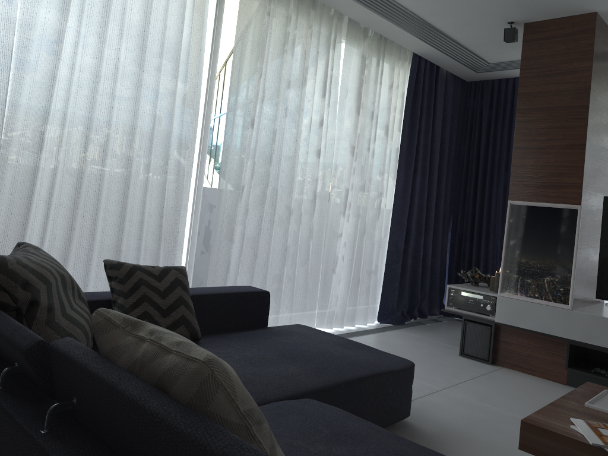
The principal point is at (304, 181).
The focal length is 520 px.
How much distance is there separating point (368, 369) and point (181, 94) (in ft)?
6.41

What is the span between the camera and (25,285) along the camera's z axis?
163 centimetres

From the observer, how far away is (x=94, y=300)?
2.24m

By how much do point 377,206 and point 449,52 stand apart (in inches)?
61.7

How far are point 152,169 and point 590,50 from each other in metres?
3.04

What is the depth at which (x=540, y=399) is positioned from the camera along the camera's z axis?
3147 millimetres

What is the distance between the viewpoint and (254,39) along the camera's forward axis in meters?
3.61

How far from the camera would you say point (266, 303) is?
2.97 meters

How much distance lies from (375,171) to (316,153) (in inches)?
33.8

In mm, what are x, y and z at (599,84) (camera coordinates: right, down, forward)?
(2106, -693, 3740)

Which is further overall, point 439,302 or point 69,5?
point 439,302

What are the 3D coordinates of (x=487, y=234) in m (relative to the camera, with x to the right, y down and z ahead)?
(1.90, 0.56, 5.44)

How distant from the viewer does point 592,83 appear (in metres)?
3.62

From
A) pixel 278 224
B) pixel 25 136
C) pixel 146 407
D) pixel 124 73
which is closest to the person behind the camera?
pixel 146 407

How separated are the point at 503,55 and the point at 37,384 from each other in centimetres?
454

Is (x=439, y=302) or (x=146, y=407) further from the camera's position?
(x=439, y=302)

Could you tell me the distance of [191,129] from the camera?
332 centimetres

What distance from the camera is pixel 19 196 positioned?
2.61 metres

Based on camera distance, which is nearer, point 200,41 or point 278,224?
point 200,41

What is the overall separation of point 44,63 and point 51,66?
5cm

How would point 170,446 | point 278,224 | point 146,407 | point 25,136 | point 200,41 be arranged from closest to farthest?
point 170,446 → point 146,407 → point 25,136 → point 200,41 → point 278,224

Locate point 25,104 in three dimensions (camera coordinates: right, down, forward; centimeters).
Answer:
(-140, -39, 265)

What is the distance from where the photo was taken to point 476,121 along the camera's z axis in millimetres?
5655
